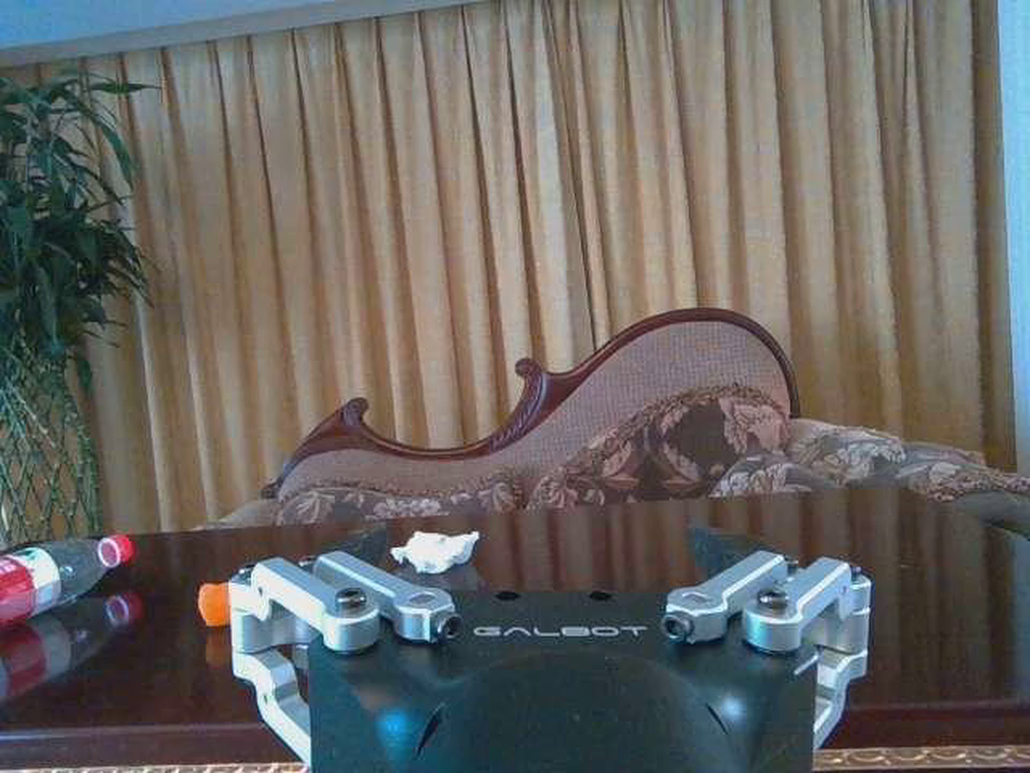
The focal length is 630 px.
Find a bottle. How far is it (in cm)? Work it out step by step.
Position in the image: (44, 575)
Endpoints: (52, 542), (71, 600)
Span in pixels = sqrt((71 - 52)^2 + (600 - 542)^2) = 61 px
Actual span ≈ 6.0 cm
Depth = focal length * actual span / span in pixels = 630 * 6.0 / 61 = 62.0 cm
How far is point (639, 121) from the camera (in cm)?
244.8
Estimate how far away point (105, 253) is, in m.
2.013
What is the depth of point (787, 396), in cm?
188.3
